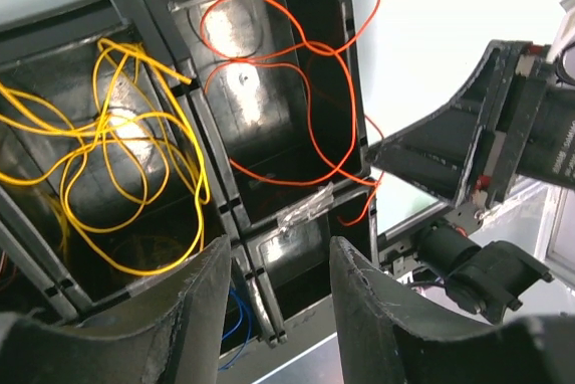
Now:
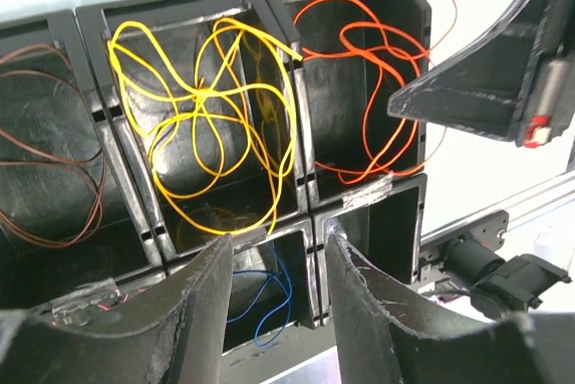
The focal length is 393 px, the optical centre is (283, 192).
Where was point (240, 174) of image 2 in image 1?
[169, 197]
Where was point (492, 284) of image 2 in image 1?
[467, 277]
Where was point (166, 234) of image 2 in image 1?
[75, 285]
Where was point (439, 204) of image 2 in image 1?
[405, 194]
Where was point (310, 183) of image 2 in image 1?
[236, 208]
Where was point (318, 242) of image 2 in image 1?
[257, 267]
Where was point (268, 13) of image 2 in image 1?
[151, 28]
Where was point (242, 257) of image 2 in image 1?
hidden
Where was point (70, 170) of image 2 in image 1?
out of view
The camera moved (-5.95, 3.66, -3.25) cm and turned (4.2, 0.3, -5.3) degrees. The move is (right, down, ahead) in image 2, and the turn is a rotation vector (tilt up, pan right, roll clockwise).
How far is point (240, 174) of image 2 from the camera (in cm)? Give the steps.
Same point in image 1: (169, 197)
Lens distortion: small
Without the rotation = (169, 197) rotated by (-4.2, -0.3, 5.3) degrees = (165, 215)
Parallax in x = 165 − 240 = -75 px
Pixels from centre = 165 − 283 = -118 px
Depth = (focal length × move right − pixels from centre × move ahead) ÷ parallax = (393 × (-5.95) − (-118) × (-3.25)) ÷ (-75) = (-2338.35 − 383.5) ÷ (-75) = -2721.85 ÷ (-75) = 36.3 cm
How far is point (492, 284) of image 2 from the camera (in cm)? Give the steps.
Same point in image 1: (467, 277)
Lens distortion: small
Without the rotation = (467, 277) rotated by (-4.2, -0.3, 5.3) degrees = (458, 324)
Parallax in y = 324 − 284 = 40 px
Pixels from centre = 324 − 192 = 132 px
Depth = (focal length × move down − pixels from centre × move ahead) ÷ parallax = (393 × 3.66 − 132 × (-3.25)) ÷ 40 = (1438.38 − (-429)) ÷ 40 = 1867.38 ÷ 40 = 46.7 cm
